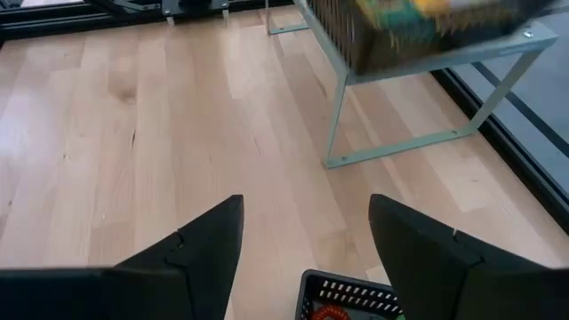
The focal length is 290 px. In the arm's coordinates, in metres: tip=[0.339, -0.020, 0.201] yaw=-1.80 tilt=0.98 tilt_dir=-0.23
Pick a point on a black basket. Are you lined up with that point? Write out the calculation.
Black basket: pixel (356, 294)
Spot straight below the gripper: (297, 294)
Gap right in the image ≈ 0.054 m
Gap up in the image ≈ 0.004 m
Image right, in the arm's axes = (cos(yaw), sin(yaw)) = (cos(-1.80), sin(-1.80)) = (-0.227, -0.974)
Image up, in the arm's axes = (-sin(yaw), cos(yaw)) = (0.974, -0.227)
Move = gap right × image right + gap up × image up = 0.054 × (-0.227, -0.974) + 0.004 × (0.974, -0.227) = (-0.008, -0.054) m
Target = tip + move = (0.339, -0.020) + (-0.008, -0.054) = (0.331, -0.074) m
Length of the move = √((-0.008)² + (-0.054)²) = 0.055 m
Lined up (within 0.02 m)? 0.055 ≥ 0.02, so no
